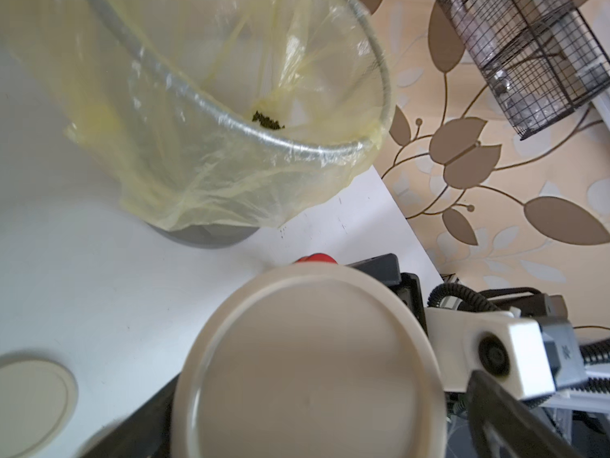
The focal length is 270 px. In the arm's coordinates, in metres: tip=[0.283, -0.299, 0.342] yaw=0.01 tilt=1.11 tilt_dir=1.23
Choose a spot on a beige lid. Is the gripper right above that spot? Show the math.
Beige lid: pixel (306, 375)
Spot straight below the gripper: (180, 397)
Offset right in the picture ≈ -0.017 m (as if seen from straight overhead; perspective puts the point's pixel right of the landing spot)
Offset up in the picture ≈ 0.002 m
Picture right, in the arm's axes = (cos(yaw), sin(yaw)) = (cos(0.01), sin(0.01)) = (1.000, 0.010)
Picture up, in the arm's axes = (-sin(yaw), cos(yaw)) = (-0.010, 1.000)
Move = offset right × picture right + offset up × picture up = -0.017 × (1.000, 0.010) + 0.002 × (-0.010, 1.000) = (-0.017, 0.002) m
Goal = tip + move = (0.283, -0.299) + (-0.017, 0.002) = (0.266, -0.297) m
Length of the move = √((-0.017)² + 0.002²) = 0.017 m
Lined up (within 0.02 m)? 0.017 < 0.02, so yes
